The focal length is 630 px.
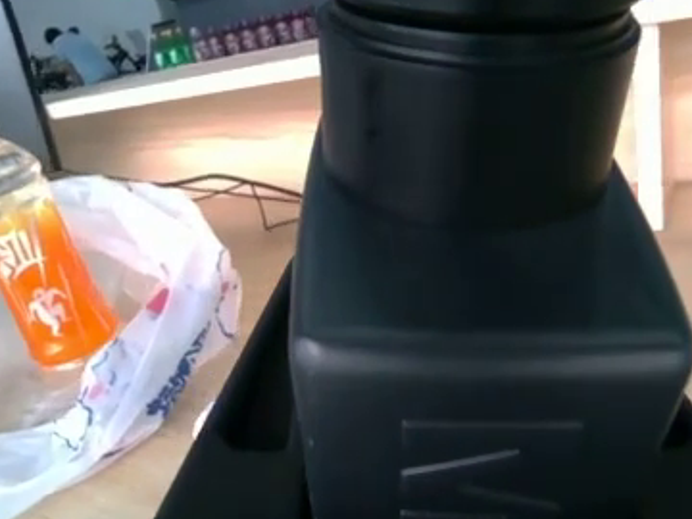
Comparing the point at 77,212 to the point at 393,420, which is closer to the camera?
the point at 393,420

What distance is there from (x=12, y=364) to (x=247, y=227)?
294mm

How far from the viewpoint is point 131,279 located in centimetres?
56.7

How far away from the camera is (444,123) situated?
0.061 m

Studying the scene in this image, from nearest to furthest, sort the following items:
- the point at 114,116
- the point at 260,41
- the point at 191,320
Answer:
the point at 191,320, the point at 114,116, the point at 260,41

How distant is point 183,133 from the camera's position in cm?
87.0

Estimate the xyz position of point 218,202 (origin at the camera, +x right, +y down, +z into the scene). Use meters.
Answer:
(-0.172, -0.076, 0.863)

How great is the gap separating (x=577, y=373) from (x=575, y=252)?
1.4 cm

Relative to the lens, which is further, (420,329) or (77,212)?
(77,212)

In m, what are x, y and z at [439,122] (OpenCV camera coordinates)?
(0.009, -0.013, 0.061)

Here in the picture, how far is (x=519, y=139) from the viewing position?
2.39 inches

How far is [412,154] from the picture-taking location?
6.4 cm

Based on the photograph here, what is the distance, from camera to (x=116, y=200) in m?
0.561

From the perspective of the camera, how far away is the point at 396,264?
62 millimetres

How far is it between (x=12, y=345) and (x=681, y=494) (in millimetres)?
583

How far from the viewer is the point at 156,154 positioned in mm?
921
